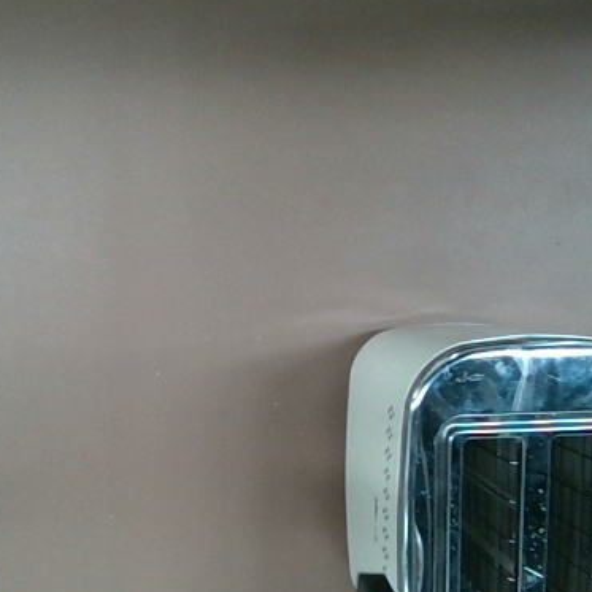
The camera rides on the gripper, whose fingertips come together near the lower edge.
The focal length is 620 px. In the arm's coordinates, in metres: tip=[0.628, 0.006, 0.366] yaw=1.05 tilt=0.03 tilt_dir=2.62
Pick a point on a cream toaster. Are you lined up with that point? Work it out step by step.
Cream toaster: pixel (529, 519)
Where the gripper would land: (204, 396)
Error right in the image ≈ 0.192 m
Error up in the image ≈ -0.052 m
Image right, in the arm's axes = (cos(yaw), sin(yaw)) = (cos(1.05), sin(1.05)) = (0.498, 0.867)
Image up, in the arm's axes = (-sin(yaw), cos(yaw)) = (-0.867, 0.498)
Move = error right × image right + error up × image up = 0.192 × (0.498, 0.867) + (-0.052) × (-0.867, 0.498) = (0.141, 0.141) m
Target = tip + move = (0.628, 0.006) + (0.141, 0.141) = (0.769, 0.147) m
Length of the move = √(0.141² + 0.141²) = 0.199 m
Lined up (within 0.02 m)? 0.199 ≥ 0.02, so no
